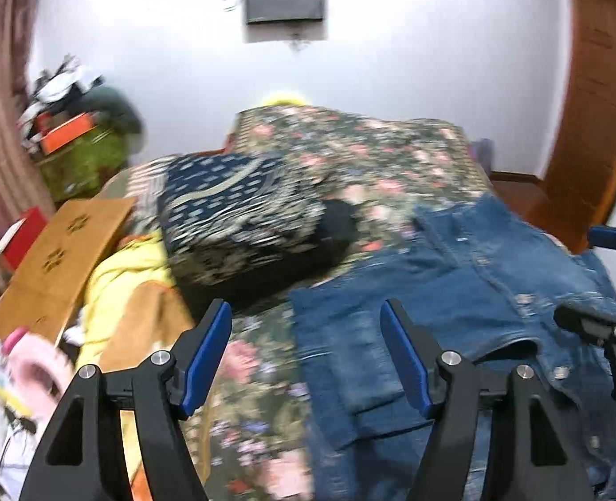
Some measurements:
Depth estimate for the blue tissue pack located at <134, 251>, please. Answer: not in the image
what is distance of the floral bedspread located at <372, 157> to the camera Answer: 65.8cm
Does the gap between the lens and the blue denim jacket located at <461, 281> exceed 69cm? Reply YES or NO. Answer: NO
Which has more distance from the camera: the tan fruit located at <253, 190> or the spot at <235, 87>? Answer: not in this picture
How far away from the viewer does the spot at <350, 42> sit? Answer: 109.4cm
